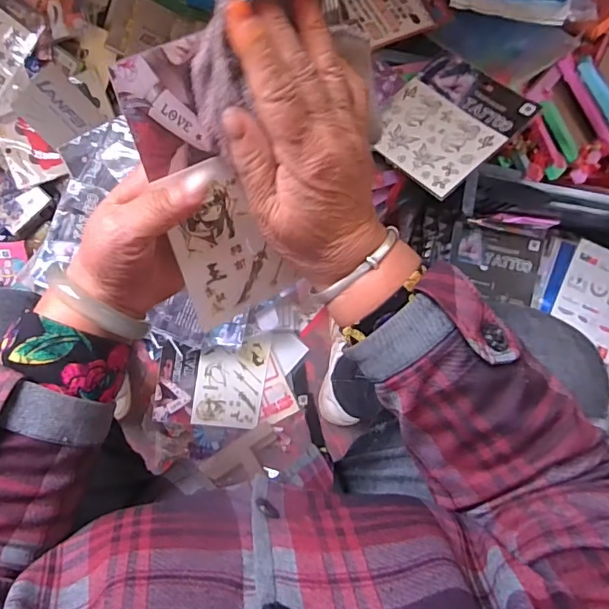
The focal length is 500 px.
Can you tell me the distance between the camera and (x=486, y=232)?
0.836 meters

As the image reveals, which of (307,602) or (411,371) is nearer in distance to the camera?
(307,602)

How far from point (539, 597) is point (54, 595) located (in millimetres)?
240

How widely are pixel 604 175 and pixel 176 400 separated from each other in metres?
0.760

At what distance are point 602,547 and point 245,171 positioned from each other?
0.845 feet

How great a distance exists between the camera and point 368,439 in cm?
47.9

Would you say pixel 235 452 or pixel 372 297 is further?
pixel 235 452

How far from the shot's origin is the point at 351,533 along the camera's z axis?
0.969 ft

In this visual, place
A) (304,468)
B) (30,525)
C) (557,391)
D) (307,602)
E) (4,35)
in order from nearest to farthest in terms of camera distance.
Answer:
(307,602)
(30,525)
(557,391)
(304,468)
(4,35)

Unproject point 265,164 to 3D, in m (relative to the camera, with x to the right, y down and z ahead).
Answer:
(-0.022, -0.072, 0.261)

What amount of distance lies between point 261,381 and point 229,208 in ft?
1.772

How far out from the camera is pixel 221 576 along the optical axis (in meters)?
0.252

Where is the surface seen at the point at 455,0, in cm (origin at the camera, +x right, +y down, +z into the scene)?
(20.0, -41.8, 73.8)

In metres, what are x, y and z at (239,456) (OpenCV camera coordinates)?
(-0.107, 0.239, 0.772)

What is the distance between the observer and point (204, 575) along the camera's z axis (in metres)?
0.248

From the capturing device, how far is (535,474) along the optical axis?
0.310 metres

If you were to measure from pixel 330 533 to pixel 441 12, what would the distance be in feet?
2.508

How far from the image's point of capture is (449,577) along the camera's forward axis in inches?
9.80

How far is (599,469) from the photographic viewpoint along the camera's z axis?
31.0cm

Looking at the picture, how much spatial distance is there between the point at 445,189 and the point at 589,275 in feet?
1.119

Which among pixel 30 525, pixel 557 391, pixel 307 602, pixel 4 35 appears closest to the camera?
pixel 307 602

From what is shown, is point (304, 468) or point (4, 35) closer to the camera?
point (304, 468)

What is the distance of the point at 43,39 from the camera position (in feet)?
2.258
